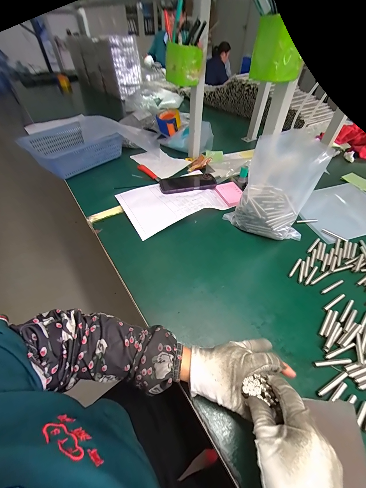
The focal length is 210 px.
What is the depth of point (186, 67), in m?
0.53
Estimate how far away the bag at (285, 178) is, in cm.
43.5
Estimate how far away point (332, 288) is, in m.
0.40
